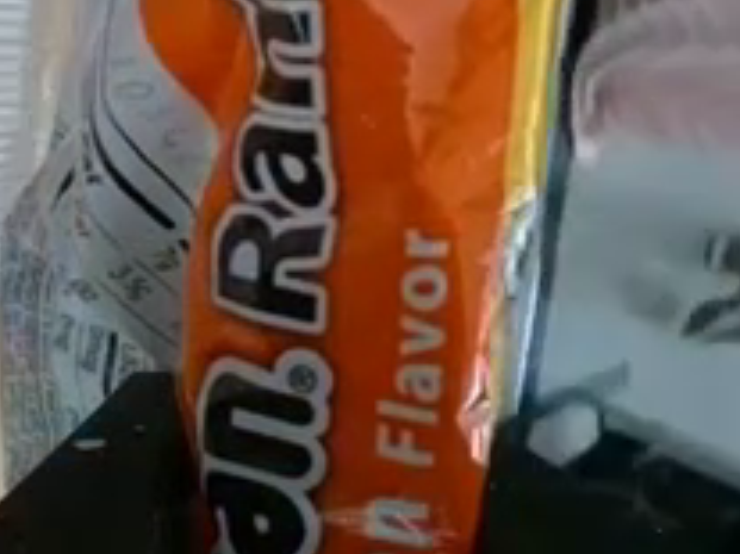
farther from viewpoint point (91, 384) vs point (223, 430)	Point (91, 384).
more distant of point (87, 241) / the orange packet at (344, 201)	Point (87, 241).
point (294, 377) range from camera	0.076 m.
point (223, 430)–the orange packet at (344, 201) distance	0.018 m.
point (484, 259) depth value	0.073 m.
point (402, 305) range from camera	0.074 m.
